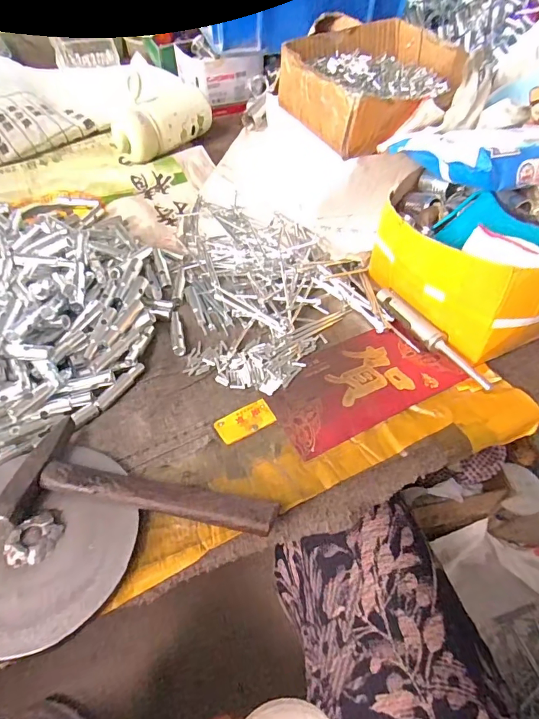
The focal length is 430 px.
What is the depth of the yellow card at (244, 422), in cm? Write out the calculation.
Opposite edges: (218, 436), (270, 409)
Real span ≈ 4.6 cm
Span in the image = √((270 - 218)² + (436 - 409)²) = 59 px
Depth = focal length × real span / span in the image = 430 × 4.6 / 59 = 33.5 cm
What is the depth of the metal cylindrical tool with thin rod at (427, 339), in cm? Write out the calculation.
Opposite edges: (378, 290), (490, 390)
Real span ≈ 13.3 cm
Span in the image = √((490 - 378)² + (390 - 290)²) = 150 px
Depth = focal length × real span / span in the image = 430 × 13.3 / 150 = 38.1 cm
